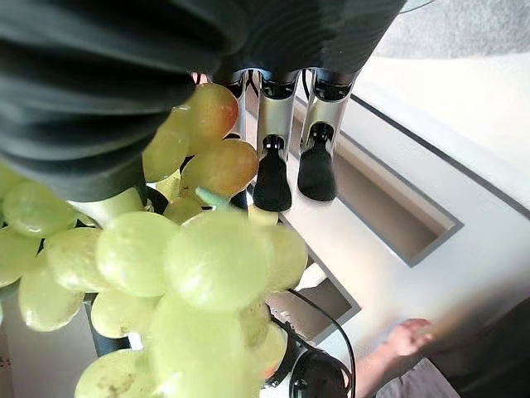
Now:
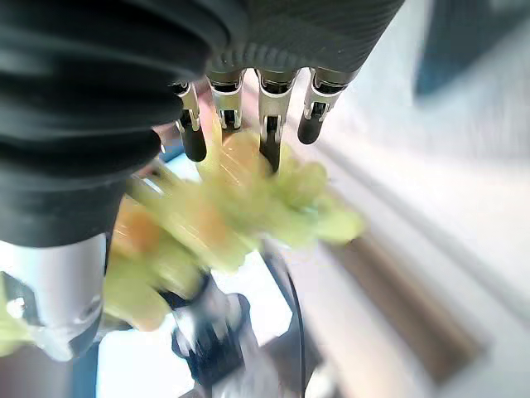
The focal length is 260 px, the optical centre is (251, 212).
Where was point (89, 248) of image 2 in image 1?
on the gripper
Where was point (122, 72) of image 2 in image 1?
on the gripper
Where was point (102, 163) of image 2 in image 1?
on the gripper
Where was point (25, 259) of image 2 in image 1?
on the gripper
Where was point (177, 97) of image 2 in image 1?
on the gripper
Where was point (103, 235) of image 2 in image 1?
on the gripper
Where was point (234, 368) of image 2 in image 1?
hidden
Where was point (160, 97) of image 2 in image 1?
on the gripper
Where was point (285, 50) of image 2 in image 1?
on the gripper
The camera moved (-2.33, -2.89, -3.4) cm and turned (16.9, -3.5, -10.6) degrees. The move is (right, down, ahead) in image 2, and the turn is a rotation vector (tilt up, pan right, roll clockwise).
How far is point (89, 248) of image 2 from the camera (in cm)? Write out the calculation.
Match in image 1: it moves with the camera, so can't triangulate
Depth ≈ 7.9 cm
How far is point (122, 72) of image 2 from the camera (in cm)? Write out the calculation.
Match in image 1: it moves with the camera, so can't triangulate
Depth ≈ 5.1 cm
